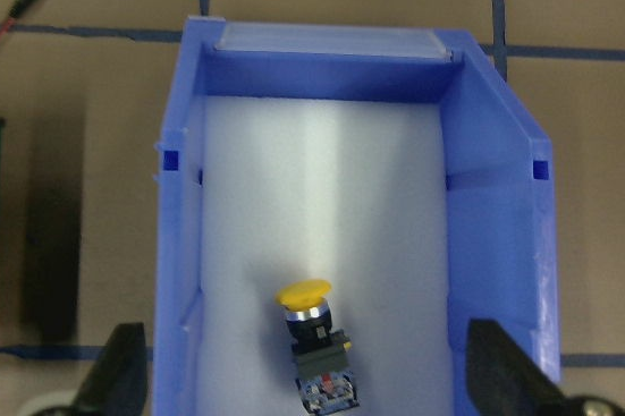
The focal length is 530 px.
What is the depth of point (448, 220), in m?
0.375
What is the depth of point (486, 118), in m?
0.324
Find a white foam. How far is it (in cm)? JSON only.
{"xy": [323, 188], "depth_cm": 37.7}
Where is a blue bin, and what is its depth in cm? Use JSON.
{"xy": [497, 152], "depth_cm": 31.1}
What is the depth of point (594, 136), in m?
0.421
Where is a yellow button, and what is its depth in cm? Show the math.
Location: (301, 296)
Edges: (277, 302), (330, 289)
Size in pixels = √((330 - 277)² + (302 - 289)²) = 55 px
True size ≈ 3.5 cm
Distance = focal length × true size / size in pixels = 530 × 3.5 / 55 = 33.7 cm
